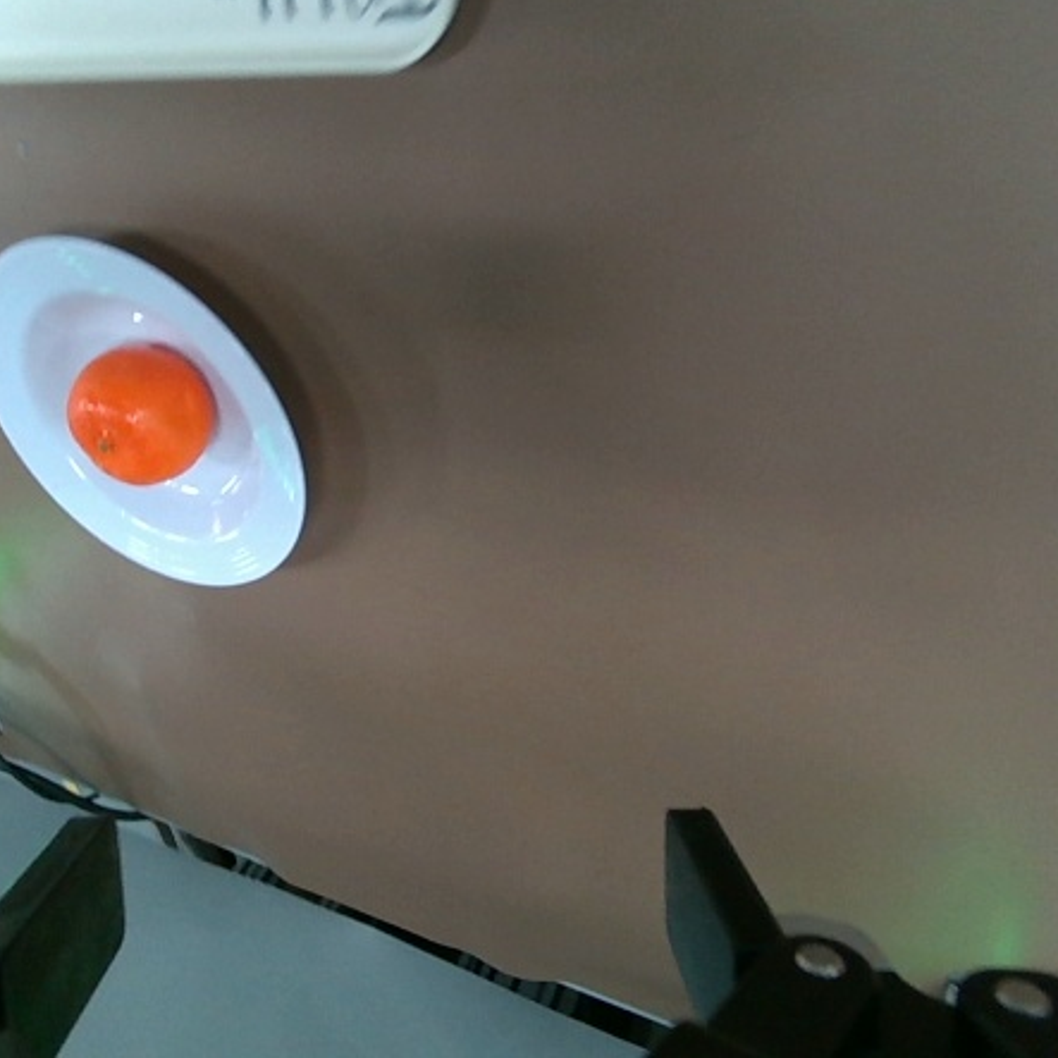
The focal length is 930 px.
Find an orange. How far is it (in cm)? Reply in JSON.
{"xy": [142, 414], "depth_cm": 47.0}
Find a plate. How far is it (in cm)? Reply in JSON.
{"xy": [25, 323], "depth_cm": 50.4}
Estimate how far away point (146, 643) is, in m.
0.709
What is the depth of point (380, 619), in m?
0.568
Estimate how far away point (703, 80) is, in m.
0.320
